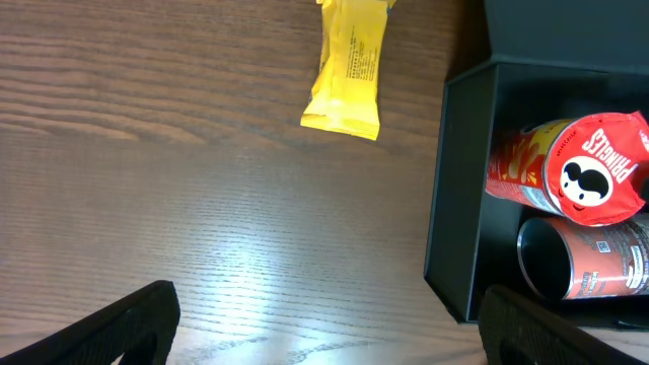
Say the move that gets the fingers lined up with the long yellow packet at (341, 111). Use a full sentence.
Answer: Pointing the fingers straight at the long yellow packet at (341, 111) calls for a shift of 12 millimeters to the right and 7 millimeters up.
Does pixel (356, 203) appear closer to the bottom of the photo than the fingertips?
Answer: No.
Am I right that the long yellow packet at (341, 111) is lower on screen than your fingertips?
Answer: No.
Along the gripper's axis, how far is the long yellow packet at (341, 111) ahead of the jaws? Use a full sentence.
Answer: Only counting the approach direction, the long yellow packet at (341, 111) is forward of the fingertip plane by 194 millimeters.
